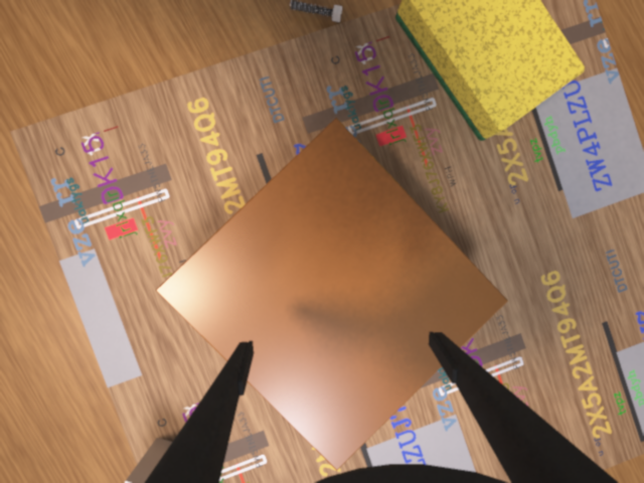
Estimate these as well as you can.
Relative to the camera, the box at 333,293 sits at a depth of 0.20 m.
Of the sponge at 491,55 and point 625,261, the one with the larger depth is point 625,261.
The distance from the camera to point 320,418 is 0.20 m.
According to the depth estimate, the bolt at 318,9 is 0.24 m from the camera.
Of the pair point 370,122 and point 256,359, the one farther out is point 370,122.
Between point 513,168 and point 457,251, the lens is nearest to point 457,251.
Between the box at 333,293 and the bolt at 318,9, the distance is 0.19 m.
